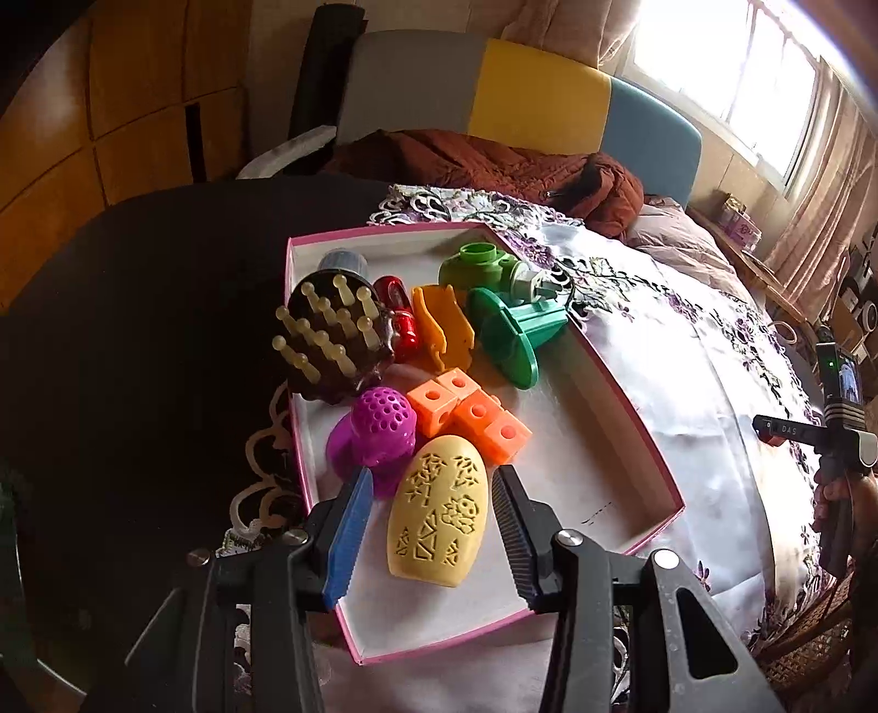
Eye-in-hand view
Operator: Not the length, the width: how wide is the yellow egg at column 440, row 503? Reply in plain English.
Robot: Looks like 42 millimetres.
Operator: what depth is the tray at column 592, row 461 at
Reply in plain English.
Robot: The camera is 191 millimetres from the tray at column 592, row 461.
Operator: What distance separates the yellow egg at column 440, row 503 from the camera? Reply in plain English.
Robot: 138 millimetres from the camera.
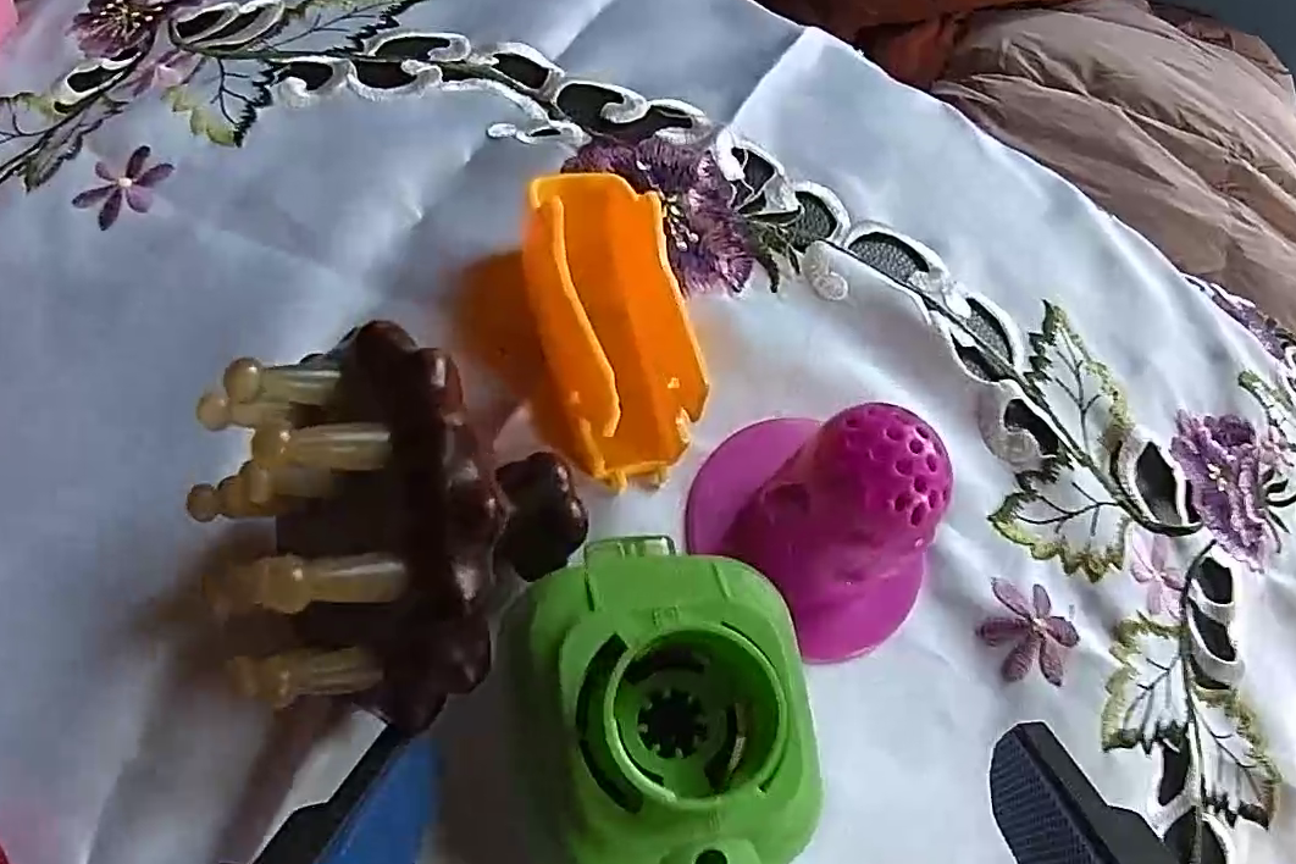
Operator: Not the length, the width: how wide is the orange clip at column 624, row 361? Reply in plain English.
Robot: Looks like 30 millimetres.
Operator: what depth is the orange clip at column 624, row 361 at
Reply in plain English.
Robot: The camera is 147 millimetres from the orange clip at column 624, row 361.
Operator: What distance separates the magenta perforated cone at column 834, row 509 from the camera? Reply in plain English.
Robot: 134 millimetres from the camera.
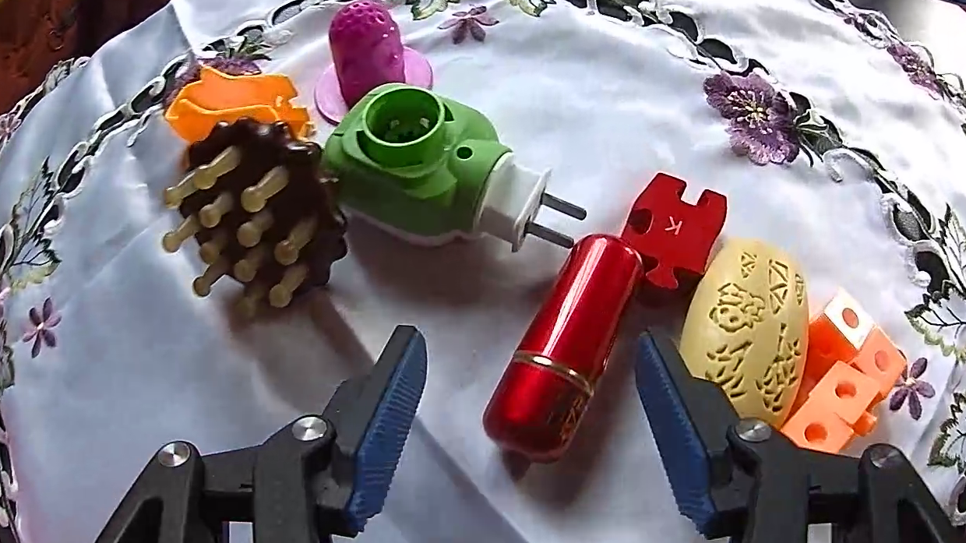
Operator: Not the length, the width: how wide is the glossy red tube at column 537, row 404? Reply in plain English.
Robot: Looks like 24 millimetres.
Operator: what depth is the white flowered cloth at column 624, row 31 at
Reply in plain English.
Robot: The camera is 240 millimetres from the white flowered cloth at column 624, row 31.
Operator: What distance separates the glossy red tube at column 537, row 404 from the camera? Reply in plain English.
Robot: 117 millimetres from the camera.
